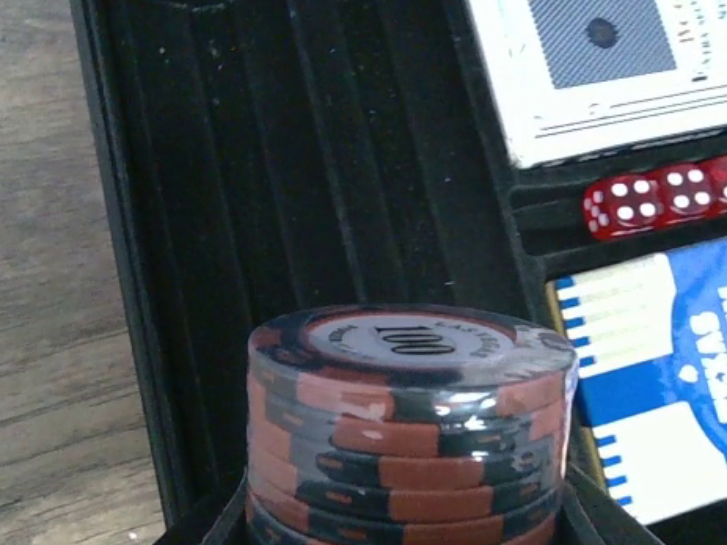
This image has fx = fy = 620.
I'd like the distance from the camera to the spot at (234, 316).
A) 33.8 centimetres B) 16.2 centimetres

B

What's the depth of the spot at (583, 423) in this frame?
A) 15.3 centimetres B) 31.3 centimetres C) 7.4 centimetres

A

distance the spot at (292, 149) and the spot at (170, 335)
A) 6.1 centimetres B) 3.3 centimetres C) 1.8 centimetres

A

Please tell me the depth of the spot at (170, 335) as seen from the camera.
A) 7.2 centimetres B) 28.9 centimetres C) 3.6 centimetres D) 14.4 centimetres

D

